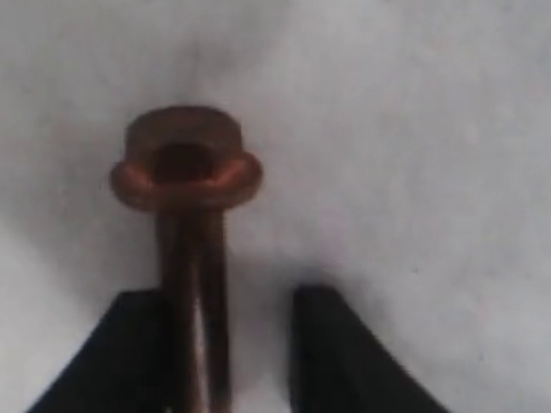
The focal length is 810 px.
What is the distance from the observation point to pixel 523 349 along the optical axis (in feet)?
0.400

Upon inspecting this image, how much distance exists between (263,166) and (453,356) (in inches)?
1.56

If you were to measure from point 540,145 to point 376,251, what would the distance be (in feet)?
0.088

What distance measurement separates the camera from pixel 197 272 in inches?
4.37

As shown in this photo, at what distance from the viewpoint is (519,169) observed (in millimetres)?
112

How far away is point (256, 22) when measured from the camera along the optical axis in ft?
0.357

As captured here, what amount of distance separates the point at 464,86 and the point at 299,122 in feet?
0.074

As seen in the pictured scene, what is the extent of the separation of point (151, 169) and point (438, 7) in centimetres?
4.3

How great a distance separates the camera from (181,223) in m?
0.109

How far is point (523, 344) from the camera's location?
0.122 metres

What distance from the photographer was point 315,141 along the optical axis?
0.114m

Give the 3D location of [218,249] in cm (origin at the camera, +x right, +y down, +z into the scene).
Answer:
(-0.8, 0.6, 11.2)

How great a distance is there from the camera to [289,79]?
0.365 feet

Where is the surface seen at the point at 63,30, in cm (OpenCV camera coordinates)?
(-3.0, -2.5, 11.2)

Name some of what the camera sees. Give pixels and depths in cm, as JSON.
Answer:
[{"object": "white table", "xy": [478, 17], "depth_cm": 10.5}, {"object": "copper bolt", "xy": [186, 215], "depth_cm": 10.8}]
